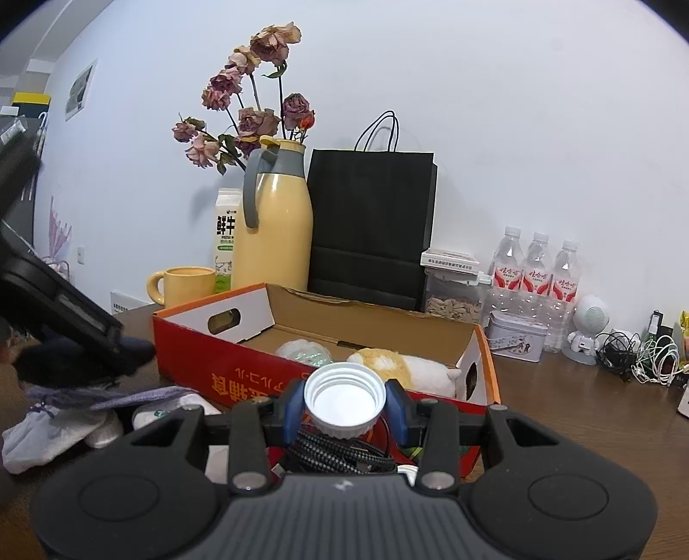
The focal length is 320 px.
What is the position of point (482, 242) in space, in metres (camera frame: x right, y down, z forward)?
(0.285, -0.141, 0.610)

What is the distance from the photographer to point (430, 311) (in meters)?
0.55

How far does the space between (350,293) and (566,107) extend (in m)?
0.64

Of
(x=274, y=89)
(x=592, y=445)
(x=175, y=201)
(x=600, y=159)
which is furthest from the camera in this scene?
(x=175, y=201)

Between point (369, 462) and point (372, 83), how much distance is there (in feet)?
2.47

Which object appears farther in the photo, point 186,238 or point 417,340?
point 186,238

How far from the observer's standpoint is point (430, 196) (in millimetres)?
521

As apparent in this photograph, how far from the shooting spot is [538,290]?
532 mm

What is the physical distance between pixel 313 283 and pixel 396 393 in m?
0.53

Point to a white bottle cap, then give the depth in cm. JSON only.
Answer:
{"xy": [344, 398], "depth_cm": 12.9}

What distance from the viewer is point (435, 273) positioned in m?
0.52

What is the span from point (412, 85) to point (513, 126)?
0.788ft

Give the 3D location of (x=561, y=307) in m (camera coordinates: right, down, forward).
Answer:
(0.421, -0.007, 0.520)

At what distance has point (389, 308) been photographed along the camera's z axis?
0.44 m

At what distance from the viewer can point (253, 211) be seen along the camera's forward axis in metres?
0.46

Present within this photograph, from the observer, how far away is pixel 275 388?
248 mm

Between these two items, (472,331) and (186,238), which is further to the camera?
(186,238)

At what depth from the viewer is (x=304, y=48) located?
0.63 meters
